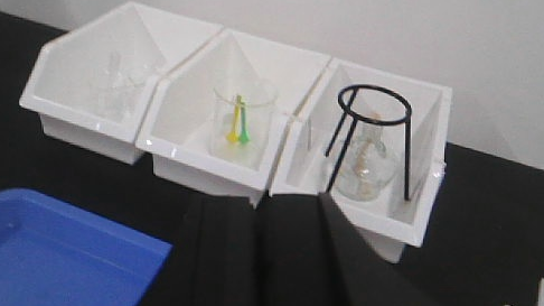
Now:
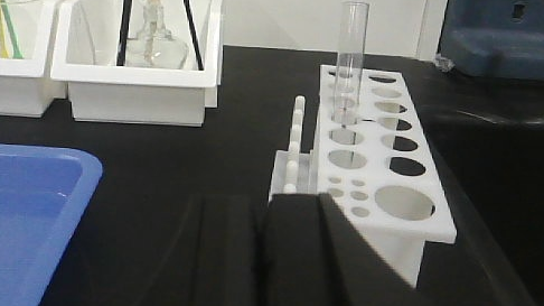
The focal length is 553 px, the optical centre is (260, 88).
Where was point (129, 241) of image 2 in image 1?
out of view
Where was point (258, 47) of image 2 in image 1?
[470, 149]
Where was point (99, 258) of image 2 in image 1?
out of view
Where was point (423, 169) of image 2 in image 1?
out of view
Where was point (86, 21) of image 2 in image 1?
[309, 131]
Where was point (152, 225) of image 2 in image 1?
out of view
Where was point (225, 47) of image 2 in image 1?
hidden
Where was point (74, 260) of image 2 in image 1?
out of view
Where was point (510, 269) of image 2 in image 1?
out of view
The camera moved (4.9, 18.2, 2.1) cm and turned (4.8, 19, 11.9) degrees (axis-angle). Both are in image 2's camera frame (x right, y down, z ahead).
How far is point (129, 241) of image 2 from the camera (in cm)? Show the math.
In image 1: out of view, so can't triangulate
Depth by eye ~ 39.7 cm
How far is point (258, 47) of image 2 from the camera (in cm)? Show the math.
In image 1: (470, 149)
Lens distortion: small
Corrected for the turn = (470, 149) rotated by (-4.8, -19, -11.9) degrees = (292, 167)
Disparity in y = 167 - 47 = 120 px
Pixels from centre = 167 - 88 = 79 px
Depth = (focal length * move down - pixels from centre * move ahead) / disparity = (553 * 18.2 - 79 * 2.1) / 120 = (10064.6 - 165.9) / 120 = 9898.7 / 120 = 82.5 cm
